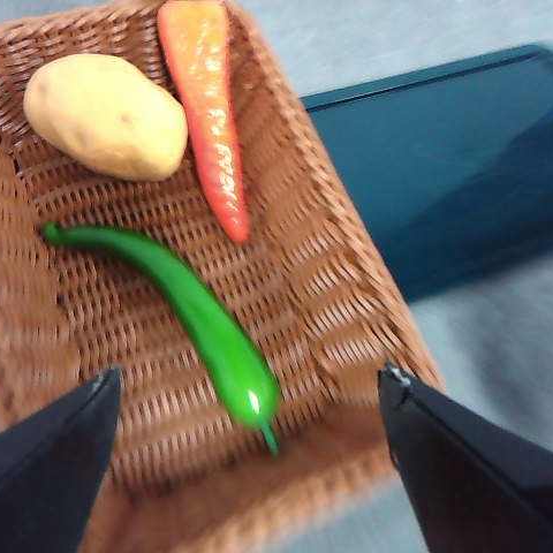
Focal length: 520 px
Swinging the camera right or left: which one points it more away from the green pepper at (187, 305)? -> right
Going by the picture, should the green pepper at (187, 305) be shifted left or right to make it less off-centre? -> right
Suppose the wrist-camera picture is spun 180 degrees. Of the potato or the green pepper at (187, 305), which ends up closer to the image's top? -> the green pepper
